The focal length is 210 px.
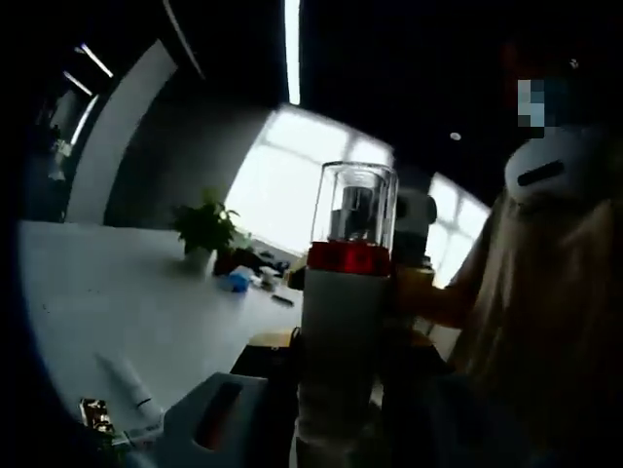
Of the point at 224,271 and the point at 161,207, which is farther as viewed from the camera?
the point at 161,207

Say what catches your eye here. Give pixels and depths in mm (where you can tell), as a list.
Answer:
- white pump bottle [343,322]: 86 mm
- potted plant [204,232]: 820 mm
- white tube [127,382]

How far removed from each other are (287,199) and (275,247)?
552 millimetres

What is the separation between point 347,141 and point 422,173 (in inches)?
42.13

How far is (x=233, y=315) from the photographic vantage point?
2.111 feet

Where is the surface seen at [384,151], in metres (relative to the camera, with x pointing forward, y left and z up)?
(2.395, -0.680, 1.120)

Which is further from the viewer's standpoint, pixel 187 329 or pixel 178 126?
pixel 178 126

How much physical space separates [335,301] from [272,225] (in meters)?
2.283

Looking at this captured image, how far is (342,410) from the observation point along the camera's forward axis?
0.082 m

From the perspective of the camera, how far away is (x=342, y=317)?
0.086m

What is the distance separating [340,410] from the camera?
0.270ft

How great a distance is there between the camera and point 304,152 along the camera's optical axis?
7.507ft

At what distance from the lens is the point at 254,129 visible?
7.042 ft

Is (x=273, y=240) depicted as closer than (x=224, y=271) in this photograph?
No

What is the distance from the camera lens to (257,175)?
2.223 meters

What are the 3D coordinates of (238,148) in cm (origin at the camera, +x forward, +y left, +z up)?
(212.7, 110.8, 109.3)

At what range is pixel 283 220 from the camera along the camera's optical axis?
2275 mm

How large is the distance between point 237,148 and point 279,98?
88.8cm
